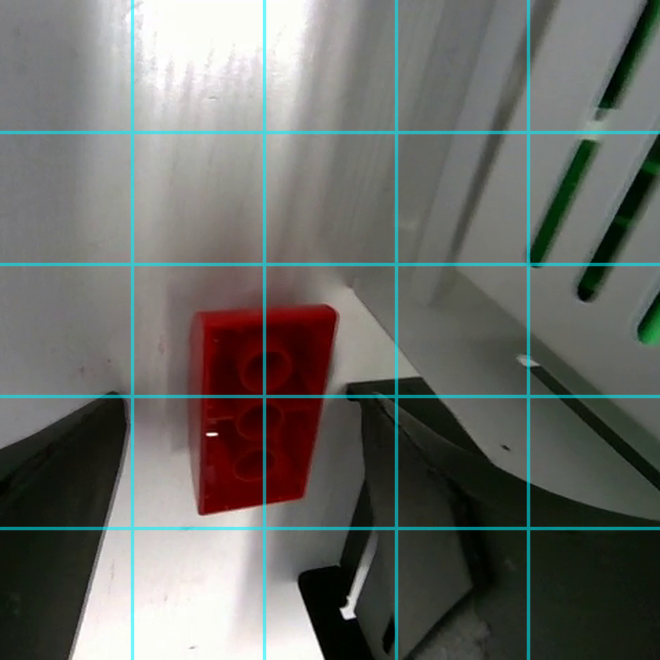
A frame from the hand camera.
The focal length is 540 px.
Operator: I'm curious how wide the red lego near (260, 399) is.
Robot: around 3.1 cm
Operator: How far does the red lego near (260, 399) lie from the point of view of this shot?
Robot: around 13.4 cm
